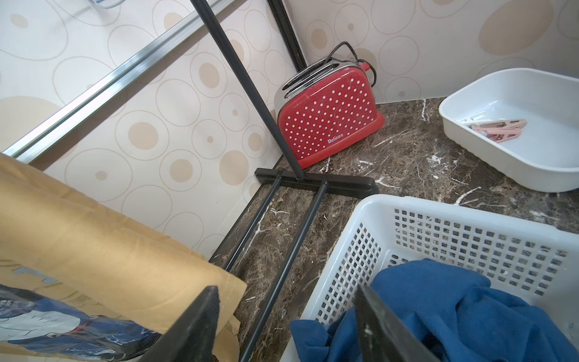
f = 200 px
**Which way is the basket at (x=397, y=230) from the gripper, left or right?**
Right.

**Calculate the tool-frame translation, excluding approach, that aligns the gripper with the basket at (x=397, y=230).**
Right 0.181 metres, then down 0.132 metres.

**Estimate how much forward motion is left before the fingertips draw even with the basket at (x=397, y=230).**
Around 0.201 metres.

